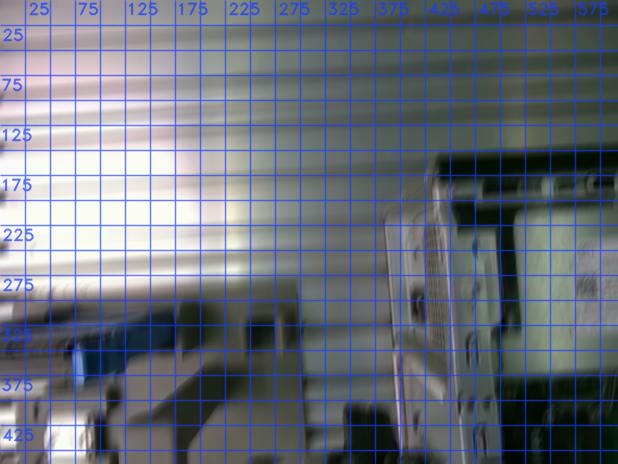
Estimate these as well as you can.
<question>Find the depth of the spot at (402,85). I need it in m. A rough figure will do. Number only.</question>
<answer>0.38</answer>
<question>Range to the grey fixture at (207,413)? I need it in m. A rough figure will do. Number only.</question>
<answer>0.32</answer>
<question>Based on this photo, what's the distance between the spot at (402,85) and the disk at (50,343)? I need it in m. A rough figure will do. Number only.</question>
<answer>0.30</answer>
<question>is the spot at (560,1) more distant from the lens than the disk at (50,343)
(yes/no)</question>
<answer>Yes</answer>
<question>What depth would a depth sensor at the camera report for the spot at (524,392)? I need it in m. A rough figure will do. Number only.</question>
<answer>0.34</answer>
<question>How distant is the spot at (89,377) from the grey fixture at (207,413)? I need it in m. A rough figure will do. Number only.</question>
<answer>0.12</answer>
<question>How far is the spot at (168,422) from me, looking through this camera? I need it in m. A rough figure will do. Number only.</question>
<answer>0.23</answer>
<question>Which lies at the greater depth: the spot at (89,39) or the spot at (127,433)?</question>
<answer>spot at (89,39)</answer>
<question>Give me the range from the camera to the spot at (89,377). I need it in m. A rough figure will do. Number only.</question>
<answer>0.21</answer>
